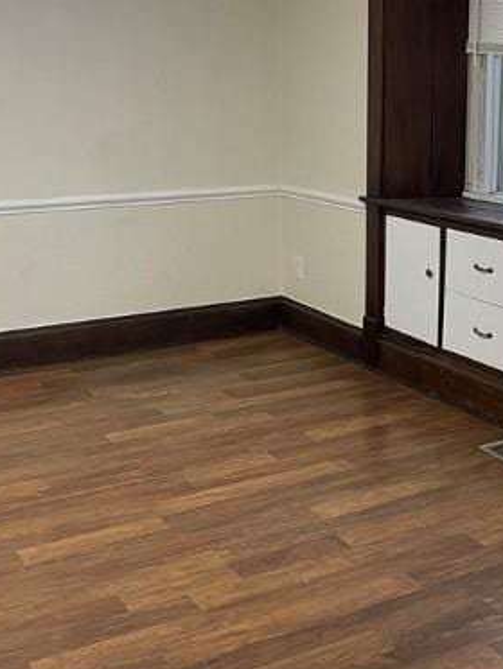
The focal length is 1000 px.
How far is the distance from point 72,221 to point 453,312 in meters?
1.91

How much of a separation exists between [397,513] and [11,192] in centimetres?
251

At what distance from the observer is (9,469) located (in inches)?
145

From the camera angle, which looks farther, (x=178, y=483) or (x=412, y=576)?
(x=178, y=483)

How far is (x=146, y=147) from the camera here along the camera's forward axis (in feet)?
16.4

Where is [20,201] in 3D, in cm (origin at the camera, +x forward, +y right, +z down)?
(476, -108, -63)

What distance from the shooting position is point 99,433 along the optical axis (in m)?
4.02

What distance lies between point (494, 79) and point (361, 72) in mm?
610

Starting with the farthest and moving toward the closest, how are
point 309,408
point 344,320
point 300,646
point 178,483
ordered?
point 344,320 > point 309,408 > point 178,483 > point 300,646

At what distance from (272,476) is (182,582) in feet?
2.47

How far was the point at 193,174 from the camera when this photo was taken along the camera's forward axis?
203 inches

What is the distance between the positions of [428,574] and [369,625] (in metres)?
0.31

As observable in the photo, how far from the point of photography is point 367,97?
4.53 meters

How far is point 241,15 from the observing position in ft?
16.6

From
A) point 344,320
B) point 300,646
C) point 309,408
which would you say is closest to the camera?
point 300,646

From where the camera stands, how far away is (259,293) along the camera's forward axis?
548 centimetres

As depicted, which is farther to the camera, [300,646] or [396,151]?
[396,151]

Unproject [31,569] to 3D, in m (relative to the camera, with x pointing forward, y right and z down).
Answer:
(2.97, -0.62, 0.66)

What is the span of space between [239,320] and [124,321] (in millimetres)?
641

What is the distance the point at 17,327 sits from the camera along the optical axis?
16.0ft

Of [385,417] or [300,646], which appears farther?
[385,417]

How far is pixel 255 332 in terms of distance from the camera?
5423 millimetres

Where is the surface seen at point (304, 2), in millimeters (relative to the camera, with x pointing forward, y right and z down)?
(4925, 264, -1670)
